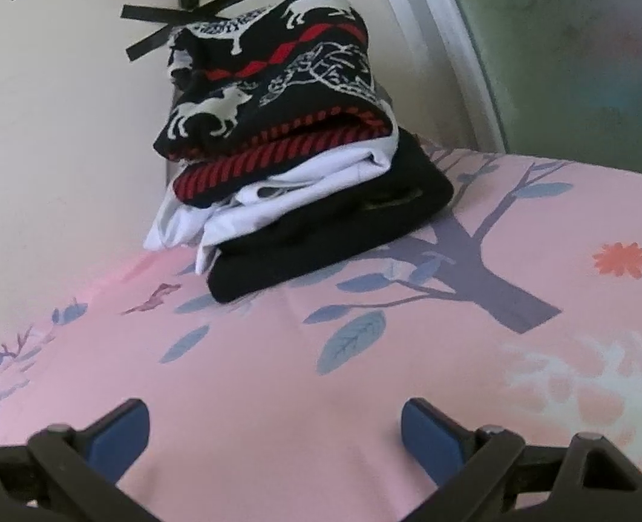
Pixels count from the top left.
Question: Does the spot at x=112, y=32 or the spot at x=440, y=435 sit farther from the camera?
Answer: The spot at x=112, y=32.

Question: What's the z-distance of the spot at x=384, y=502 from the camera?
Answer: 126 mm.

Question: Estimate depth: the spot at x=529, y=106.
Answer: 424 mm.

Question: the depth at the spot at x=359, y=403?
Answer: 172 mm.

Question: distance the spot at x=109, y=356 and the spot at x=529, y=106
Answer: 469 mm.

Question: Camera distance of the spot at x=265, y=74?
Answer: 345 mm.

